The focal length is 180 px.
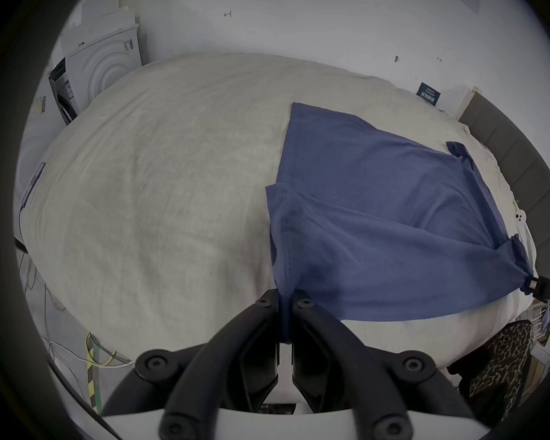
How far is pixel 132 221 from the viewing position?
0.562 ft

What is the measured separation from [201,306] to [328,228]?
141 millimetres

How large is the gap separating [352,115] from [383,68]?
2.863 feet

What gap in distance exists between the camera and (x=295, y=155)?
232 mm

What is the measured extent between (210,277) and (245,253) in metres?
0.04

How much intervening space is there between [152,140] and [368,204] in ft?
1.14

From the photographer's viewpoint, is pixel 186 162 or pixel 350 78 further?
pixel 350 78

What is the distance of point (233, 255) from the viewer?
0.17m

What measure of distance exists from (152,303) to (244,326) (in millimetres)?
126

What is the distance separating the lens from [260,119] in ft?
0.91

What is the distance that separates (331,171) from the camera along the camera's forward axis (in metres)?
0.22

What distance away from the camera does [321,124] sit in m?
0.27

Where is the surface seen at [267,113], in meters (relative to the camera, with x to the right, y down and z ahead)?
(-0.016, -0.193, 0.289)

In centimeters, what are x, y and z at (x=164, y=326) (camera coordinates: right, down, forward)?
(-10.2, 9.7, 12.6)

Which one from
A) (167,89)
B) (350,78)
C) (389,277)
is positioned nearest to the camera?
(389,277)

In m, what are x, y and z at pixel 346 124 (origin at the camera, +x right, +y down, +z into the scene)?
(0.130, -0.175, 0.280)

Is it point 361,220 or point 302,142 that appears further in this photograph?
point 302,142

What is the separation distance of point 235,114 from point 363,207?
264mm

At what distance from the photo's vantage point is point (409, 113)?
424 millimetres

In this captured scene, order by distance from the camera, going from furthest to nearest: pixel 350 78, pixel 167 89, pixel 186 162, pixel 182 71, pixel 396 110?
pixel 350 78, pixel 182 71, pixel 396 110, pixel 167 89, pixel 186 162

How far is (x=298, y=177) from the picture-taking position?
211 millimetres

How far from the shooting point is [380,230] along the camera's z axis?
173 mm

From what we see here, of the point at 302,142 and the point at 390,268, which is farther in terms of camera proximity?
the point at 302,142
